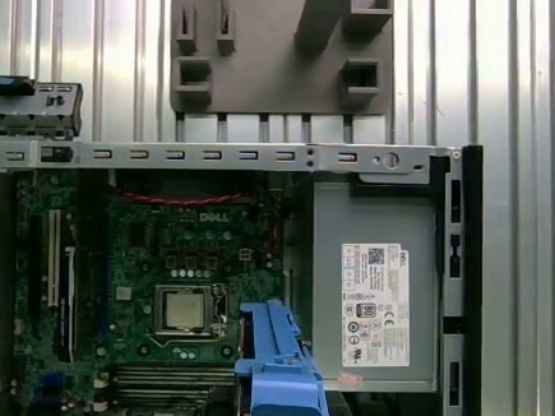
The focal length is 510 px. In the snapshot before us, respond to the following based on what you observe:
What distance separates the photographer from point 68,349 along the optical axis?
37.6cm

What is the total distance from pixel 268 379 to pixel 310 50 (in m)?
0.40

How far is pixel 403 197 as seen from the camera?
324 mm

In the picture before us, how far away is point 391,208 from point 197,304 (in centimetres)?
20.8

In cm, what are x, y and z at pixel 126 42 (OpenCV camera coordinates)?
(-14.3, -15.7, 46.9)

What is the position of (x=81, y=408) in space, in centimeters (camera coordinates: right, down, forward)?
(-17.5, 17.9, 43.7)

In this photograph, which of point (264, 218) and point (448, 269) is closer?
point (448, 269)

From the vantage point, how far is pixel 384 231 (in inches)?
12.72

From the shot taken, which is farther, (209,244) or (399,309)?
(209,244)

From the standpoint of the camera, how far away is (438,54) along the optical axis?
1.611 feet

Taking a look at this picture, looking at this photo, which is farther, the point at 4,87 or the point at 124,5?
the point at 124,5

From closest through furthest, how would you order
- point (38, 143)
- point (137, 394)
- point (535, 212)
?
1. point (38, 143)
2. point (137, 394)
3. point (535, 212)

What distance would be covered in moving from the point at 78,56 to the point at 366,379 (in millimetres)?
380

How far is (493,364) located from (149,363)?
322 mm

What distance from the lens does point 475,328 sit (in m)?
0.31

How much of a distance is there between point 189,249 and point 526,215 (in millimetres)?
320

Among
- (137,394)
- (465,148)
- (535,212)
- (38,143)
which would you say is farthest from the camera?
(535,212)

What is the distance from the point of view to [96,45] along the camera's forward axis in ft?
1.53

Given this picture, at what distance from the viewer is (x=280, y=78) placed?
1.549ft

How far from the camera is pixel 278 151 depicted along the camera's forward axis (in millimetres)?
304

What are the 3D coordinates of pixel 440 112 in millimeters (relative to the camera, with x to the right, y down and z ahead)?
(155, -90, 490)

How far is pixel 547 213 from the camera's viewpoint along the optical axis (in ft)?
1.62

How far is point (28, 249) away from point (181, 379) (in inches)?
7.13
